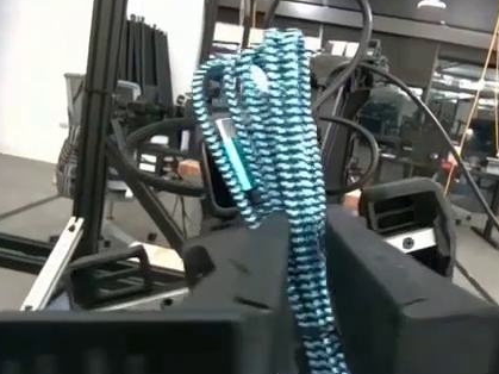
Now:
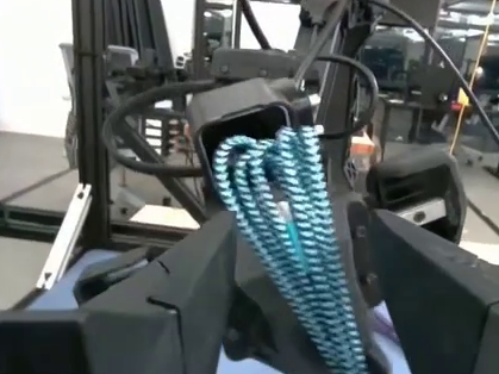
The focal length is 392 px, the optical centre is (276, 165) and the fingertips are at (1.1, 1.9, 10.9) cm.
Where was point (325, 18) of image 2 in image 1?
[329, 81]
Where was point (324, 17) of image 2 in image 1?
[328, 80]
